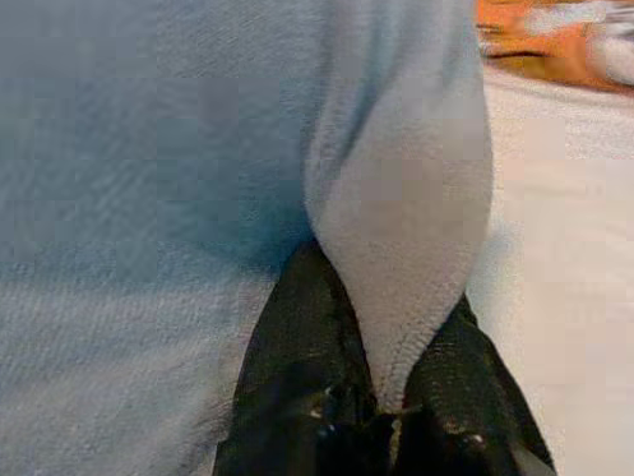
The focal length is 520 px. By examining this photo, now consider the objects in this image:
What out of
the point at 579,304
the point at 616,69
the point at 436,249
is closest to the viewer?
the point at 436,249

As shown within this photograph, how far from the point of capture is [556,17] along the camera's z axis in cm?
69.4

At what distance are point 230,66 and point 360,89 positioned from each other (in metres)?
0.020

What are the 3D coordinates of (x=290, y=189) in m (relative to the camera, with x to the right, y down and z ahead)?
(-0.004, -0.008, 0.085)

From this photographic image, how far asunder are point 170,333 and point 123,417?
0.047 ft

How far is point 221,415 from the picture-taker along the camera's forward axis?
0.075 metres

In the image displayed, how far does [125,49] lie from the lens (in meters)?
0.074

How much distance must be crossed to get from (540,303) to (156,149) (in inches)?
12.05

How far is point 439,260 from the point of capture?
7.0cm

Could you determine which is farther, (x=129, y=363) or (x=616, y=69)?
(x=616, y=69)

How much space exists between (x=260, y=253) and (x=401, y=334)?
0.032 meters

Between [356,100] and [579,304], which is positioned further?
[579,304]

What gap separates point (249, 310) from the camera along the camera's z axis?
0.088 metres

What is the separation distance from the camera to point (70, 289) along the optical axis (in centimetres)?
7.9

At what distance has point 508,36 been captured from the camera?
662 mm

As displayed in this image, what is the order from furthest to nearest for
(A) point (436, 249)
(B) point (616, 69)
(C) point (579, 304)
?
(B) point (616, 69)
(C) point (579, 304)
(A) point (436, 249)

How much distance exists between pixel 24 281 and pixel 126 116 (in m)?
0.029

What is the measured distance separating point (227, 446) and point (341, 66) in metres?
0.056

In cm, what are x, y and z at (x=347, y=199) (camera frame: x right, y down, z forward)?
(0.5, -0.6, 7.9)

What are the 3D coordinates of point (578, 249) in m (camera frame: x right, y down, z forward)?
(0.183, 0.008, 0.363)

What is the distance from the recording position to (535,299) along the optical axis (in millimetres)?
333

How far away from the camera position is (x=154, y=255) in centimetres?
8.4

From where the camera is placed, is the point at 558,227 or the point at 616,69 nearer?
the point at 558,227
